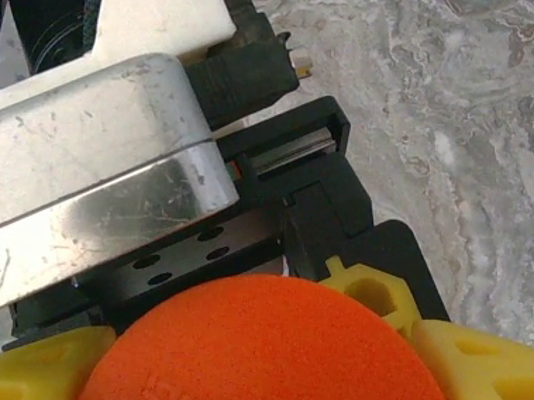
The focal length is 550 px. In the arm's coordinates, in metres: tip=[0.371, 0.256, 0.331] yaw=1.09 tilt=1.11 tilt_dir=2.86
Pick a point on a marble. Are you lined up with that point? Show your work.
Marble: pixel (507, 47)
Spot straight below the gripper: (260, 351)
Error right in the image ≈ 0.108 m
Error up in the image ≈ 0.311 m
Image right, in the arm's axes = (cos(yaw), sin(yaw)) = (cos(1.09), sin(1.09)) = (0.462, 0.887)
Image up, in the arm's axes = (-sin(yaw), cos(yaw)) = (-0.887, 0.462)
Move = error right × image right + error up × image up = 0.108 × (0.462, 0.887) + 0.311 × (-0.887, 0.462) = (-0.226, 0.239) m
Goal = tip + move = (0.371, 0.256) + (-0.226, 0.239) = (0.145, 0.495) m
Distance to move = √((-0.226)² + 0.239²) = 0.329 m
Lined up (within 0.02 m)? 0.329 ≥ 0.02, so no
